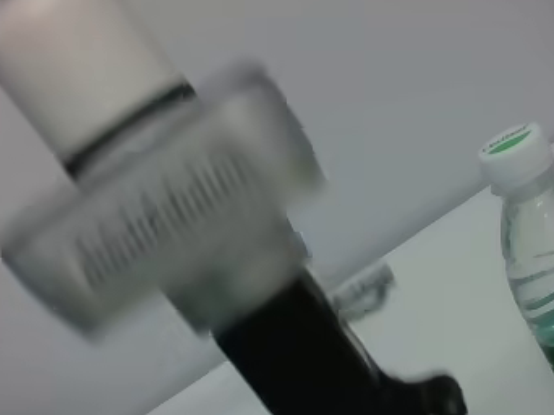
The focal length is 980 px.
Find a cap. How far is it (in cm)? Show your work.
Pixel: (517, 156)
Edge pixels: (483, 173), (546, 141)
Span in the image = √((546 − 483)² + (173 − 141)²) = 71 px
True span ≈ 3.0 cm
Distance from the camera = focal length × true span / span in the image = 980 × 3.0 / 71 = 41.4 cm
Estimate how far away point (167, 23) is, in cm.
79.1
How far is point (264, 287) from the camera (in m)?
0.37
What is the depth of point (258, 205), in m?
0.33
